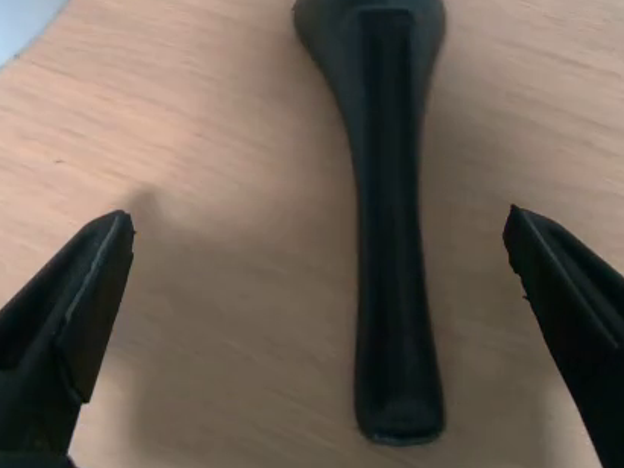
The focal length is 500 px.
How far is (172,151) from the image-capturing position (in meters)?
0.16

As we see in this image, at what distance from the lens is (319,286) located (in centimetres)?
15.4

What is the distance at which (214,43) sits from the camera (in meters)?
0.17

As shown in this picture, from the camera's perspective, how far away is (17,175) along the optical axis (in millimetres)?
160

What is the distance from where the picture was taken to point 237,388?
0.480 feet

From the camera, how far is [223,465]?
140 millimetres

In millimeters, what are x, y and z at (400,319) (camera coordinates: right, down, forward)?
(25, 24, 141)

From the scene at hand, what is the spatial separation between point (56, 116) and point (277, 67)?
0.252 ft

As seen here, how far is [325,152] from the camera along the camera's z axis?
16.5 cm

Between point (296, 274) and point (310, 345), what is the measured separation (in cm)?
2.2

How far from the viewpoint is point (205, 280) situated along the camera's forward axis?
154 millimetres

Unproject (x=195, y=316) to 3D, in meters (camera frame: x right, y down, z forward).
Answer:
(-0.036, 0.026, 0.151)

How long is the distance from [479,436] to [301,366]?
0.06m

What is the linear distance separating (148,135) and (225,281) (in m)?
0.06

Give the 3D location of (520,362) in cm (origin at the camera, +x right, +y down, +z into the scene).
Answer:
(6.2, 3.8, 15.1)

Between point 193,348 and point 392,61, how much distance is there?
108 millimetres

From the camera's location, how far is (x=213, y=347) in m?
0.15

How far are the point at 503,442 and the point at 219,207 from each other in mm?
110
